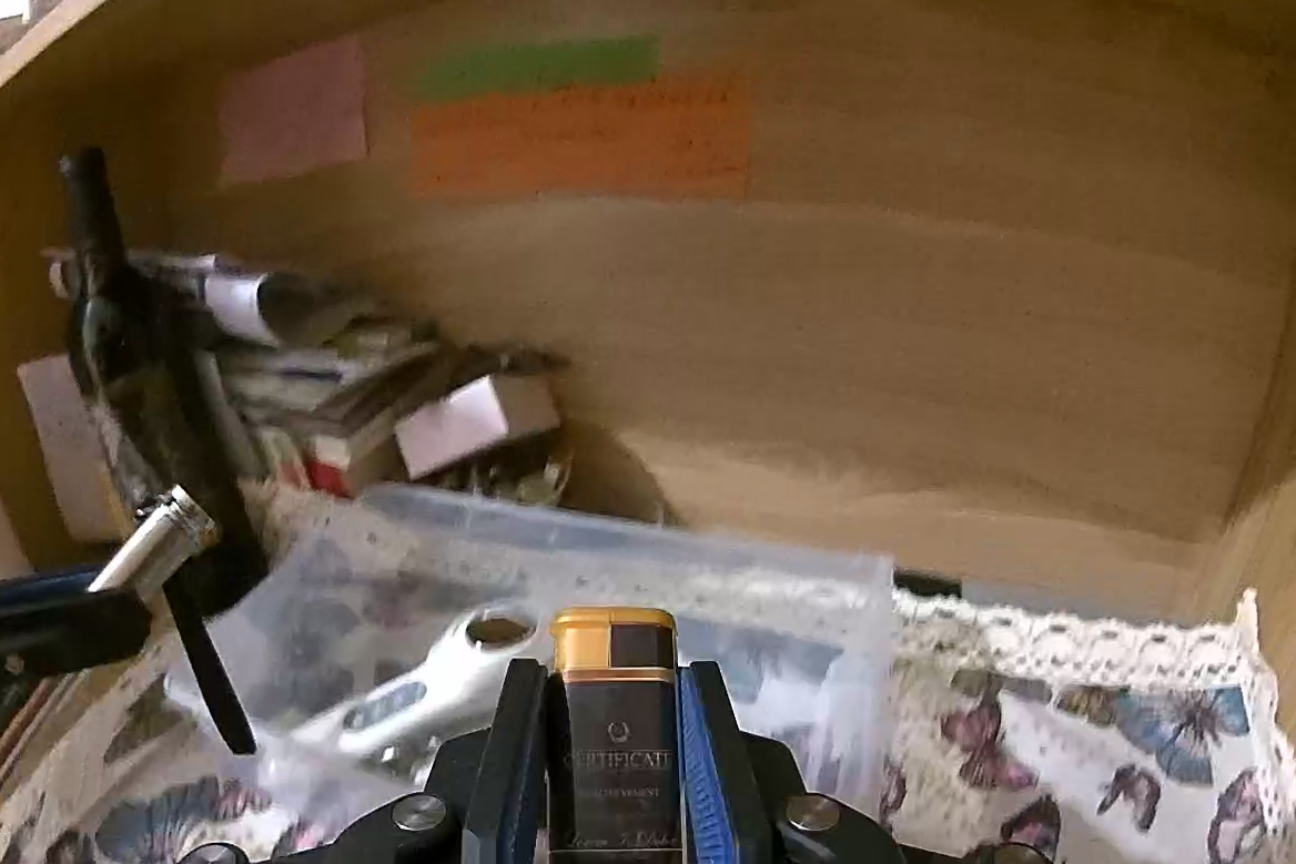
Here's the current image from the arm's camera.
Looking through the camera, the dark bottle @ (615, 741) is about 4.4 in away.
From the image, the width of the small white box @ (492, 410) is estimated at 1.5 in.
Lengthwise, the small white box @ (492, 410) comes in at around 3.8 in.
